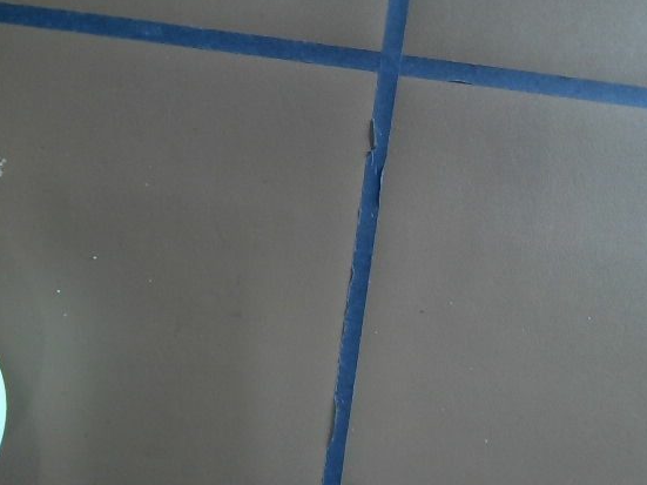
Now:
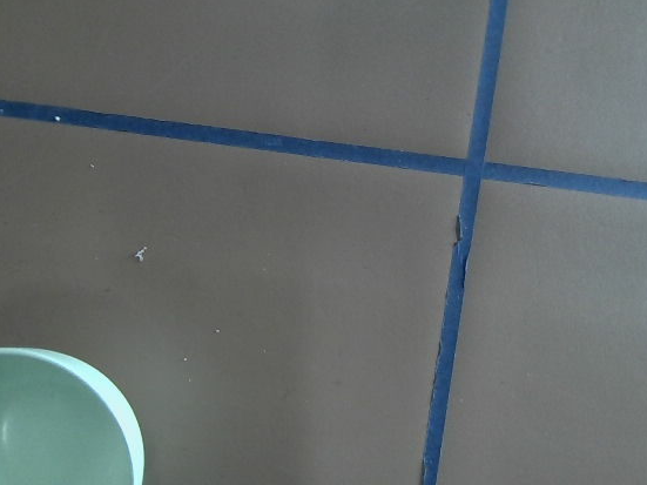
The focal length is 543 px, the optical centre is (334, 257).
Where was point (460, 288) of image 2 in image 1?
[375, 205]
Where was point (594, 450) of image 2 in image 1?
[524, 385]
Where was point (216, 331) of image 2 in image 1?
[93, 258]
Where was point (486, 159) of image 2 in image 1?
[404, 51]
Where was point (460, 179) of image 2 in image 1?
[375, 75]
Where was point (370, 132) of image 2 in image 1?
[267, 18]
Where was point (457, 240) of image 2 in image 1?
[370, 148]
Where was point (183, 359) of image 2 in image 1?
[56, 291]
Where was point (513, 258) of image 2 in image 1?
[435, 170]
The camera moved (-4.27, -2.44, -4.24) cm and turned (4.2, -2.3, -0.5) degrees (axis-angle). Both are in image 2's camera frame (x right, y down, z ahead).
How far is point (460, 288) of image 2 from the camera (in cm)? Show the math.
Match in image 1: (375, 205)
Lens distortion: small
Without the rotation = (375, 205) rotated by (-4.2, 2.3, 0.5) degrees = (397, 245)
Disparity in x = 397 - 460 = -63 px
Pixels from centre = 397 - 334 = 63 px
Depth = (focal length · move right - pixels from centre · move ahead) / disparity = (543 · (-4.27) - 63 · (-4.24)) / (-63) = (-2318.61 - (-267.12)) / (-63) = -2051.49 / (-63) = 32.6 cm
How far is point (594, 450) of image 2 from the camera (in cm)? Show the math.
Match in image 1: (524, 385)
Lens distortion: small
Without the rotation = (524, 385) rotated by (-4.2, 2.3, 0.5) degrees = (552, 432)
Disparity in x = 552 - 594 = -42 px
Pixels from centre = 552 - 334 = 218 px
Depth = (focal length · move right - pixels from centre · move ahead) / disparity = (543 · (-4.27) - 218 · (-4.24)) / (-42) = (-2318.61 - (-924.32)) / (-42) = -1394.29 / (-42) = 33.2 cm
